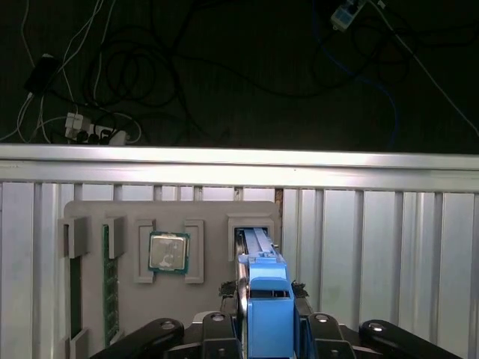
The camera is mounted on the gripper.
Tell me if the processor chip seen at x=168, y=247 would slide into a 1.5cm opening without touching the sides. Answer in JSON.
Answer:
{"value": false}
